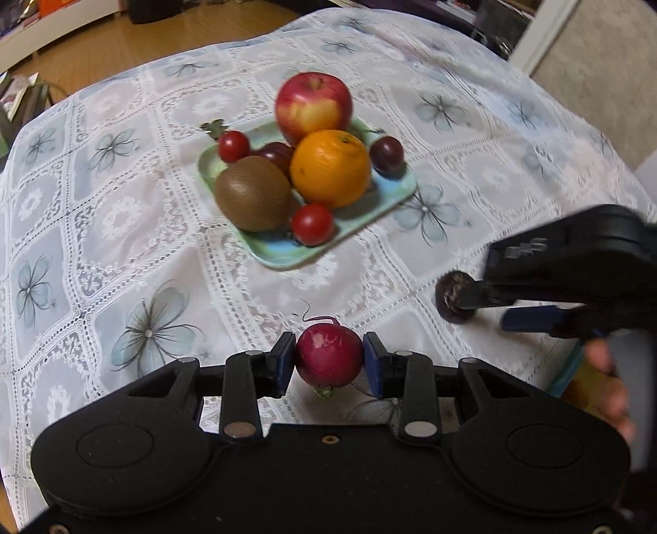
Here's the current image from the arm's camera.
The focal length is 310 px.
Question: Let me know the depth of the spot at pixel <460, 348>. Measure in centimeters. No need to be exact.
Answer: Around 23 cm.

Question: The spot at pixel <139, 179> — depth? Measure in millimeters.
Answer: It's 242 mm away.

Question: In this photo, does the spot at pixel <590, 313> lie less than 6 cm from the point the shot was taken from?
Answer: No

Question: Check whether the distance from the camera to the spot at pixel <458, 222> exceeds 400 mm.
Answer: No

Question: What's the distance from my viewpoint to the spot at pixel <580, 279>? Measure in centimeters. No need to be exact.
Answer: Roughly 9 cm from the viewpoint.

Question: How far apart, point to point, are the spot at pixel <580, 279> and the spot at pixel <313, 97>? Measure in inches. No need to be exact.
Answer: They're about 9 in apart.

